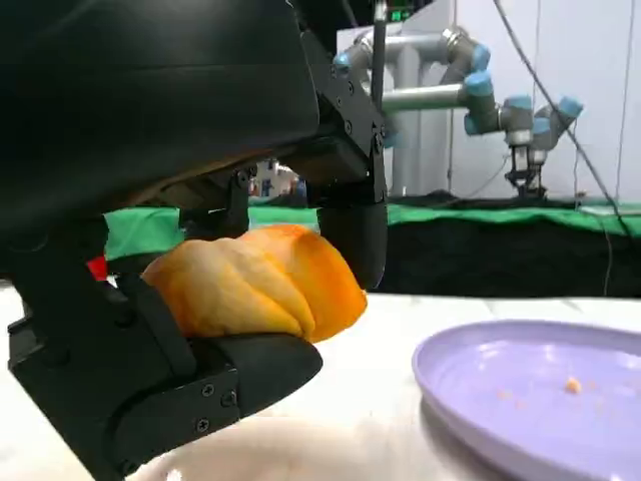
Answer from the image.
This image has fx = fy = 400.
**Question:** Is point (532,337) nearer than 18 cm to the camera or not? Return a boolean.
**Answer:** False

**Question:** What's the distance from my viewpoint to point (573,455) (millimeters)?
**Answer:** Roughly 175 mm from the viewpoint.

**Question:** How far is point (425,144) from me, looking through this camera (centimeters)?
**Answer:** Maybe 170.4 cm.

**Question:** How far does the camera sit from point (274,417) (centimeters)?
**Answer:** It's 21.3 cm away.

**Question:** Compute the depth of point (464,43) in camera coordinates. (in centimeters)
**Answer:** Around 143.9 cm.

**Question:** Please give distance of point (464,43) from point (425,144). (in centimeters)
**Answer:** Approximately 41.6 cm.

